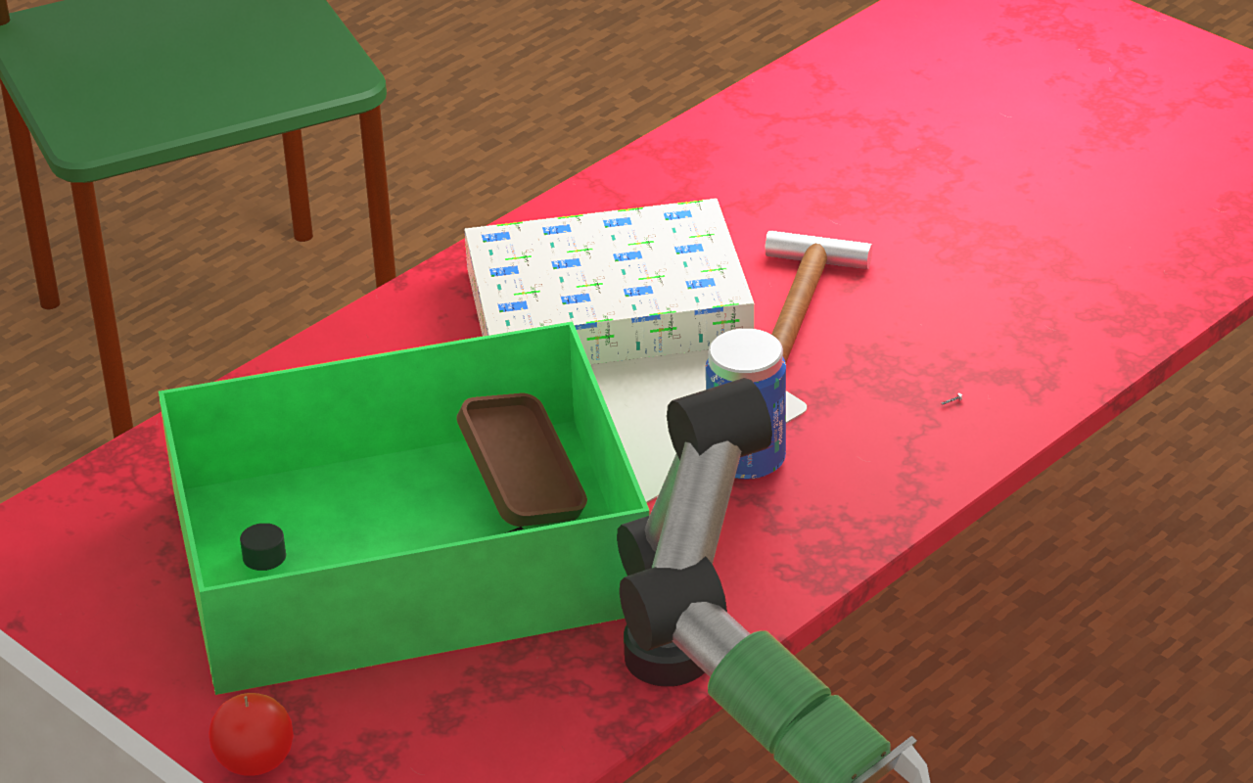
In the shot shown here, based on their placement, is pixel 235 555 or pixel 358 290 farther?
pixel 358 290

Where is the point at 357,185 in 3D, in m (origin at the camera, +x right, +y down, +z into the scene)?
(-0.401, -0.308, 4.466)

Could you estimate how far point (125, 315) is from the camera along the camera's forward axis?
421.4 centimetres

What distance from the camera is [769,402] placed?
2813 millimetres

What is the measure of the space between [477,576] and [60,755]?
39.3cm

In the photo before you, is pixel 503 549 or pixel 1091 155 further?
pixel 1091 155

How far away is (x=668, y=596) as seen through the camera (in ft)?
7.541

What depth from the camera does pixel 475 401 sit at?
284.3 cm

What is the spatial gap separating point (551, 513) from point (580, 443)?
0.482ft

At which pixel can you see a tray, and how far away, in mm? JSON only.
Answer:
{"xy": [521, 459], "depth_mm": 2833}

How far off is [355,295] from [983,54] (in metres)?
1.123

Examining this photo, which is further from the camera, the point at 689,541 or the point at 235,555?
the point at 235,555

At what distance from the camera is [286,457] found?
2.885 metres

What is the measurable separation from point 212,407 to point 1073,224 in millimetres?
967

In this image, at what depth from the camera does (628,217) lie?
10.313 ft

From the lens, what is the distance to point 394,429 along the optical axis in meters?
2.897

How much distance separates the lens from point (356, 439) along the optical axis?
289.3 centimetres

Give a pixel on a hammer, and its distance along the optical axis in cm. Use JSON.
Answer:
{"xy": [809, 274], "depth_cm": 309.6}

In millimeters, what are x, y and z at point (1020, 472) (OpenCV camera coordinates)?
(379, 78, 2876)
